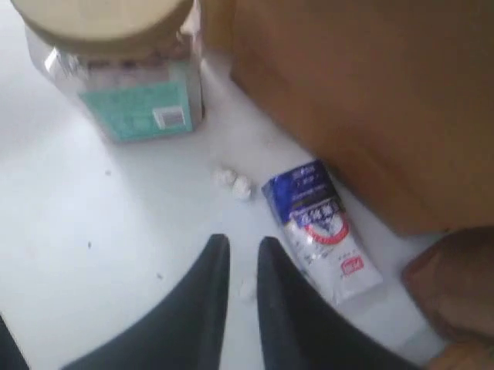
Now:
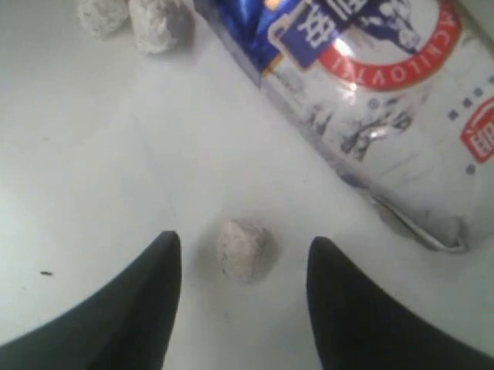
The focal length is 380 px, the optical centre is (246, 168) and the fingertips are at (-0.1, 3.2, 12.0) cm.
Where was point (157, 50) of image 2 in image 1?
[242, 198]
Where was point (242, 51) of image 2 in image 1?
[278, 215]
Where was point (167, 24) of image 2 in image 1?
[250, 192]
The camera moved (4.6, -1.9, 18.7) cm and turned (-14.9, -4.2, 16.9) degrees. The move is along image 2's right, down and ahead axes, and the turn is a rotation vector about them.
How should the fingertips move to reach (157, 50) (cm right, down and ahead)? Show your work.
In image 1: (242, 198)
Lens distortion: small
Corrected for the turn = (242, 198) rotated by (14.9, 4.2, -16.9) degrees = (264, 95)
Shift in x = 264 − 157 = 107 px
Pixels from centre = 264 − 246 = 18 px
Depth = (focal length × move right − pixels from centre × move ahead) / shift = (380 × 4.6 − 18 × 18.7) / 107 = (1748 − 336.6) / 107 = 1411.4 / 107 = 13.2 cm
Right of the camera = (x − centre x) × depth / focal length = (157 − 246) × 13.2 / 380 = -3.1 cm
Down from the camera = (y − centre y) × depth / focal length = (50 − 168) × 13.2 / 380 = -4.1 cm
Offset = (right, down, depth) − fingertips = (-3.1, -4.1, 13.2) − (-0.1, 3.2, 12.0) = (-3.0, -7.3, 1.2) cm
Between the fingers? no
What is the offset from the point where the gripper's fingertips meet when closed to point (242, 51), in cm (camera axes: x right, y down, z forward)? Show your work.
In image 1: (278, 215)
Lens distortion: small
Corrected for the turn = (278, 215) rotated by (14.9, 4.2, -16.9) degrees = (304, 101)
Shift in x = 304 − 242 = 62 px
Pixels from centre = 304 − 246 = 58 px
Depth = (focal length × move right − pixels from centre × move ahead) / shift = (380 × 4.6 − 58 × 18.7) / 62 = (1748 − 1084.6) / 62 = 663.4 / 62 = 10.7 cm
Right of the camera = (x − centre x) × depth / focal length = (242 − 246) × 10.7 / 380 = -0.1 cm
Down from the camera = (y − centre y) × depth / focal length = (51 − 168) × 10.7 / 380 = -3.3 cm
Offset = (right, down, depth) − fingertips = (-0.1, -3.3, 10.7) − (-0.1, 3.2, 12.0) = (0.0, -6.5, -1.3) cm
Between the fingers? no
